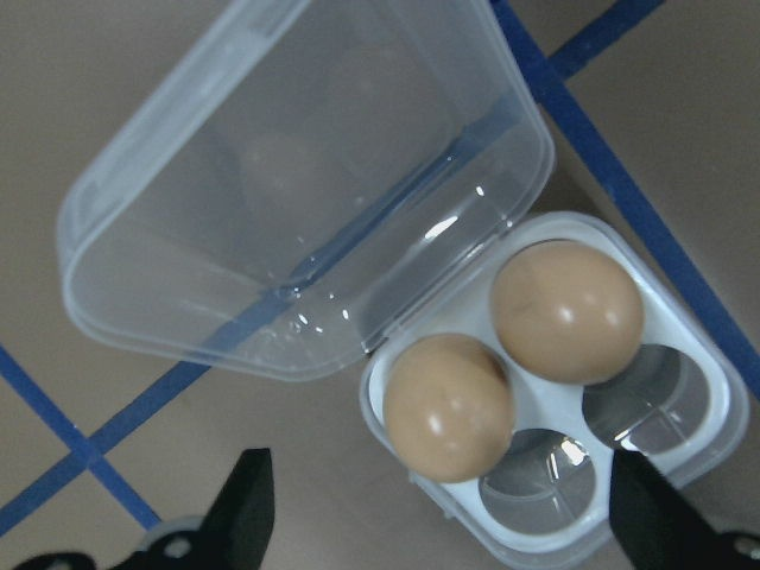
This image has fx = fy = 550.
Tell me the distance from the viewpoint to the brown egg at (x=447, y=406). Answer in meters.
0.161m
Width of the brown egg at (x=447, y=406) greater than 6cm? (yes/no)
no
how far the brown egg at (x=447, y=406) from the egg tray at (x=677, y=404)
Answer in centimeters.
8.8cm
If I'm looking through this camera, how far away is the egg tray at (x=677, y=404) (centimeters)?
18.9cm
